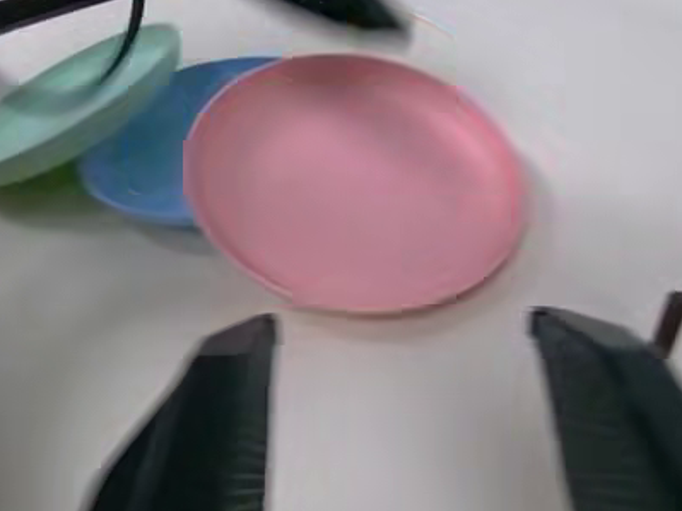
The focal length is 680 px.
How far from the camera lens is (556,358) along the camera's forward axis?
94 mm

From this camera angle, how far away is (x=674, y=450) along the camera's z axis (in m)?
0.068

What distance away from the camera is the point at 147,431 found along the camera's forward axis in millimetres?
73

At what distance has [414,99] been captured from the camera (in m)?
0.419

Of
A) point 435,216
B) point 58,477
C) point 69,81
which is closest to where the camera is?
point 58,477

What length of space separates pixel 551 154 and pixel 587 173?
0.086 feet

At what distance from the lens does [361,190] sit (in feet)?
1.268

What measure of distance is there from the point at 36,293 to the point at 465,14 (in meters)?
0.380

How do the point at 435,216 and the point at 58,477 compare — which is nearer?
the point at 58,477

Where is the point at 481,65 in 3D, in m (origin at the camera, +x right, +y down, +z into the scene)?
(0.099, -0.134, 0.483)

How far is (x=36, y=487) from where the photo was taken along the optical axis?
11.34 inches

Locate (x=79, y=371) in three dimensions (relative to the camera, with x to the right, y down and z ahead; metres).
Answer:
(-0.128, 0.057, 0.327)

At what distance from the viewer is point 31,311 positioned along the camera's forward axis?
0.358 m

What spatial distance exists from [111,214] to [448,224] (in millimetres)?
200

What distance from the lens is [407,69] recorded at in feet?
1.377

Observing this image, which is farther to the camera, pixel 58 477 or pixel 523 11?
pixel 523 11

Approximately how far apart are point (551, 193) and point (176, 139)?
233 mm
